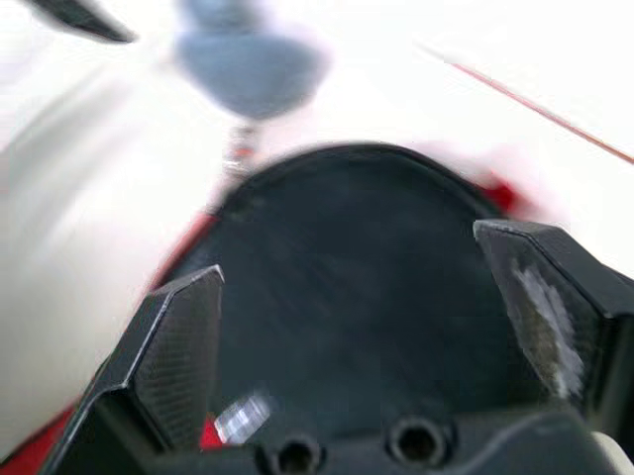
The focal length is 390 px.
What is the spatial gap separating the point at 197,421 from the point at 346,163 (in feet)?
0.546

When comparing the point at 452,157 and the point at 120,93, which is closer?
the point at 452,157

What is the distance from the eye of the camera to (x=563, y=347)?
6.8 centimetres

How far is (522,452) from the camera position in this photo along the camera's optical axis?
4.2cm

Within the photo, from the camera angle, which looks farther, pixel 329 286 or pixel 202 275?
pixel 329 286

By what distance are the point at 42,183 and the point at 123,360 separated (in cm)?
25.3

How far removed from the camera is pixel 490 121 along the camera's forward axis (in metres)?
0.222

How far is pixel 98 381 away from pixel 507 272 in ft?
0.273

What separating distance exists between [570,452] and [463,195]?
0.553 feet

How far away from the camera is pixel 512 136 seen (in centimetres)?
21.5

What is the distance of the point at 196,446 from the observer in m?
0.075

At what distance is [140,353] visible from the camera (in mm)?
64

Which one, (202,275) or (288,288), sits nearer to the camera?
(202,275)

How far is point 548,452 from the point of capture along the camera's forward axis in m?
0.042

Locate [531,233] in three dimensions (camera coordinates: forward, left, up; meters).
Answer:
(0.078, -0.044, 0.001)

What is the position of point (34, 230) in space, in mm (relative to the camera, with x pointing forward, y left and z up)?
(243, 175, 5)

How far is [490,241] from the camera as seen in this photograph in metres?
0.095
